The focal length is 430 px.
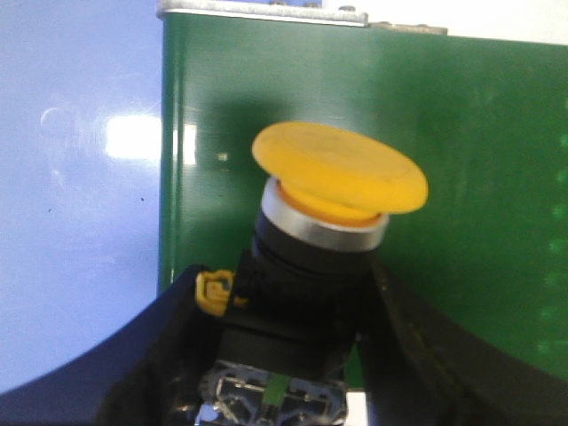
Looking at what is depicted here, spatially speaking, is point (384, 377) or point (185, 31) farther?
point (185, 31)

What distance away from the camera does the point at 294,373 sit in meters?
0.10

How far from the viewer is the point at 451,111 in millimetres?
177

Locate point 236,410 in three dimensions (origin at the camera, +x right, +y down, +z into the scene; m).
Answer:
(-0.012, 0.054, 0.108)

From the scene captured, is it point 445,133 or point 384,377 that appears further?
point 445,133

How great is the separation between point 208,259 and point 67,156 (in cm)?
11.0

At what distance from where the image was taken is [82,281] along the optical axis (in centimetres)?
24.0

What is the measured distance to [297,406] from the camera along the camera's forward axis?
108mm

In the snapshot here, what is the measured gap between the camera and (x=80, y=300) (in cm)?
24.1

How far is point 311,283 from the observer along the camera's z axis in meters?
0.10

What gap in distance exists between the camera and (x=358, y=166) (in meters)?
0.11

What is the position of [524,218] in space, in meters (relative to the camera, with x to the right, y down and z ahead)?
(0.101, 0.011, 0.184)

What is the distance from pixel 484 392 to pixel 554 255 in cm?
15.0

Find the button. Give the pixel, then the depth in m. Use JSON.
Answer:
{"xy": [343, 173], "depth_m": 0.103}

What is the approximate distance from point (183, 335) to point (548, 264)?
0.536 ft

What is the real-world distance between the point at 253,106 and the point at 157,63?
0.09m

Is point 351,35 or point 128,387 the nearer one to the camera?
point 128,387

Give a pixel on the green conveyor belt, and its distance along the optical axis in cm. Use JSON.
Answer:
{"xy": [480, 177], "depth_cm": 18.1}

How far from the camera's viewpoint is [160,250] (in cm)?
18.2
